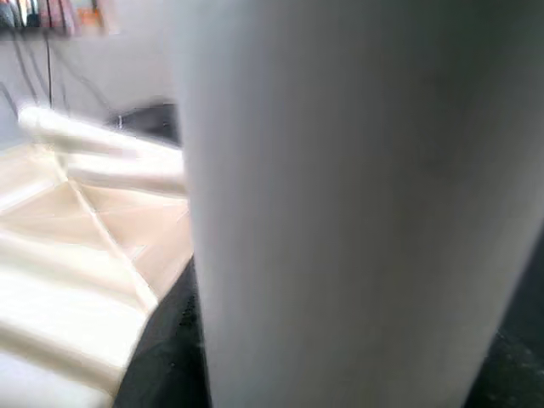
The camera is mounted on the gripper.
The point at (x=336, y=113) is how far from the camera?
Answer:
0.040 m
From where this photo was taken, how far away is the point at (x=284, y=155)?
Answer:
0.043 m
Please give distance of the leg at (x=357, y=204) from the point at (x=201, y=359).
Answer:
0.041 m
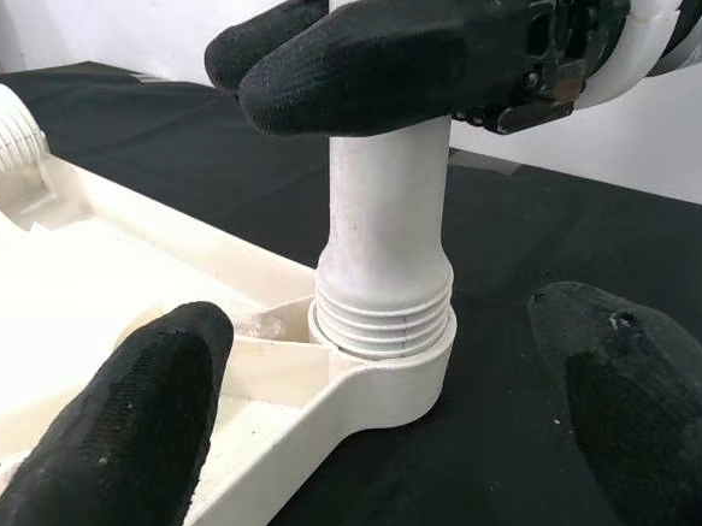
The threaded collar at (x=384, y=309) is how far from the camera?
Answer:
0.168 m
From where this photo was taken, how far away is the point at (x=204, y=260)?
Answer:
0.261 m
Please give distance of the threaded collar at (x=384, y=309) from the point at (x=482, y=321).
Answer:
0.089 m
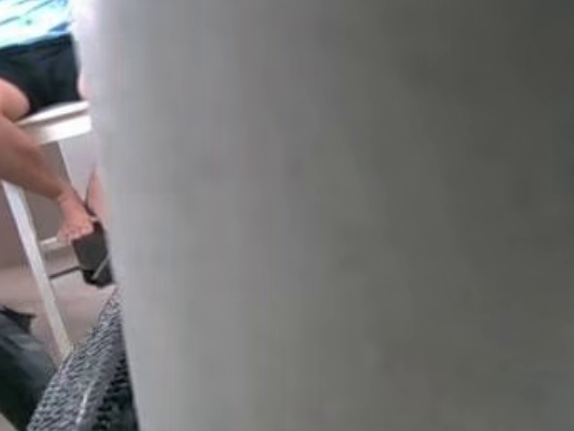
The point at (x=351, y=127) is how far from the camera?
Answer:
0.044 m
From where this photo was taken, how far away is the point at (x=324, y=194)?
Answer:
0.047 m
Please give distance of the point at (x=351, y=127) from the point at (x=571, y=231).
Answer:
0.017 m
